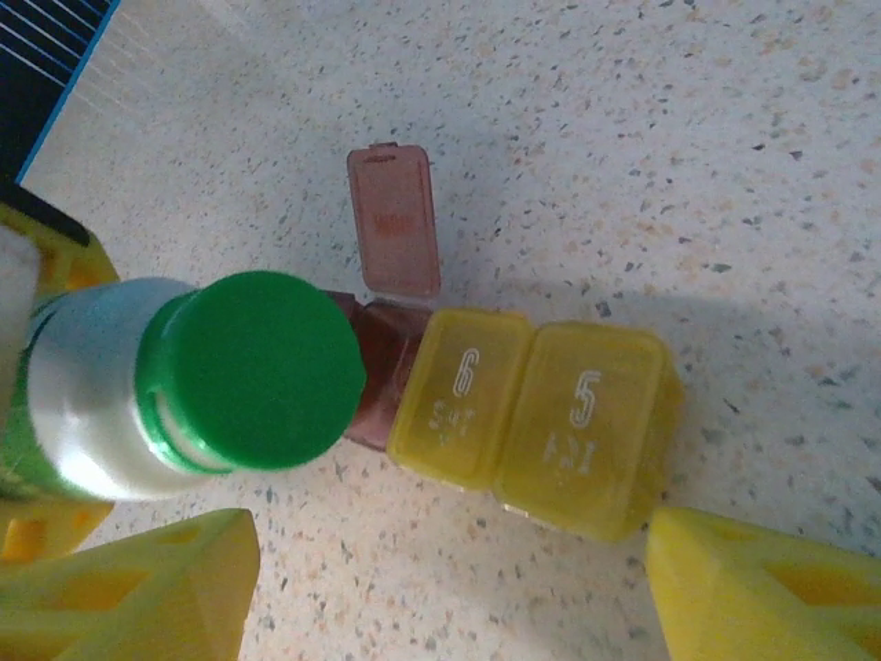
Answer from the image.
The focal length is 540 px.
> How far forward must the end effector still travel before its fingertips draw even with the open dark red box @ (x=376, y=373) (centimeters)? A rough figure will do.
about 5 cm
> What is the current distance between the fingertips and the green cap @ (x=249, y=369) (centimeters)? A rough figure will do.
about 5 cm
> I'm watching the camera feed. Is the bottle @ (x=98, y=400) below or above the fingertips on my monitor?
above
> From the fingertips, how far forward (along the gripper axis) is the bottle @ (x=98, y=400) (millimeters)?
about 16 mm
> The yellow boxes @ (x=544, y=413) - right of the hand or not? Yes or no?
yes
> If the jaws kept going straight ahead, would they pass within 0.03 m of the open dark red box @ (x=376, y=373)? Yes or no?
yes
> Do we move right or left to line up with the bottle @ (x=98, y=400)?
left
